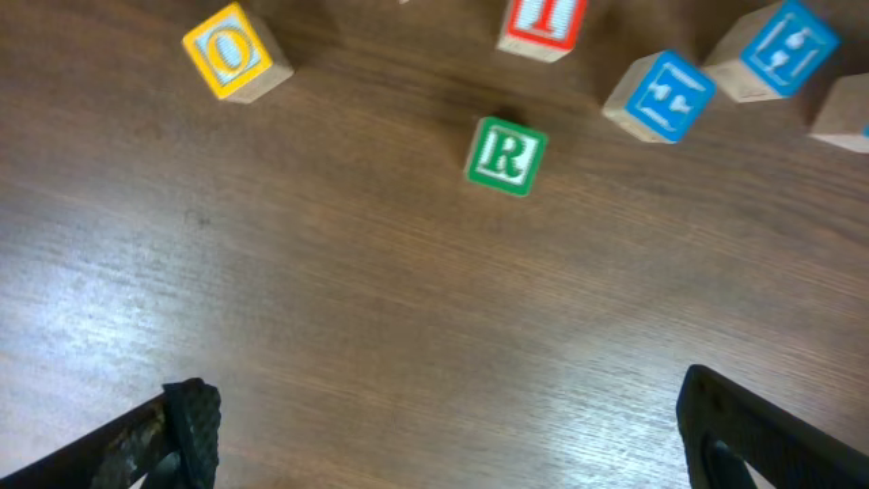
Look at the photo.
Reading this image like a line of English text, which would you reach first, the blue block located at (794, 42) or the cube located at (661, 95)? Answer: the cube
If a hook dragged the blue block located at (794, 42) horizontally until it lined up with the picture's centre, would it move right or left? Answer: left
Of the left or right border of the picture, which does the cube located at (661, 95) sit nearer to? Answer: right
